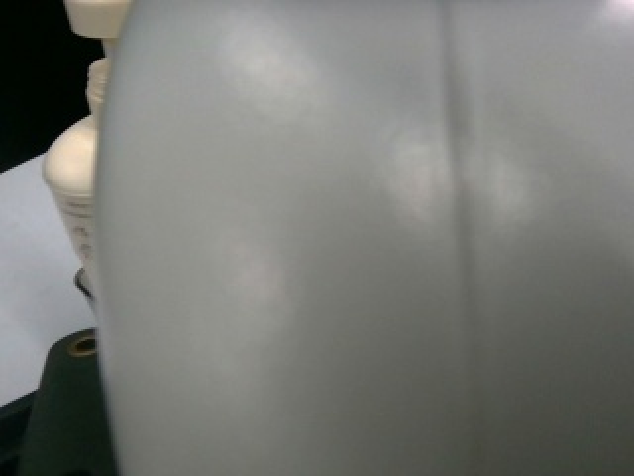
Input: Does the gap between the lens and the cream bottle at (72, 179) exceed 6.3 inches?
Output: yes
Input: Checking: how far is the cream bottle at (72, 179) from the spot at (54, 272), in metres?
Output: 0.21 metres
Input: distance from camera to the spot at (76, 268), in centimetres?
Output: 38 centimetres
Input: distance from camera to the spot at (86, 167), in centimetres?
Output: 21 centimetres
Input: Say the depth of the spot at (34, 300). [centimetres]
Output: 35 centimetres
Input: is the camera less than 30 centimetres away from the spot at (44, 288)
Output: no
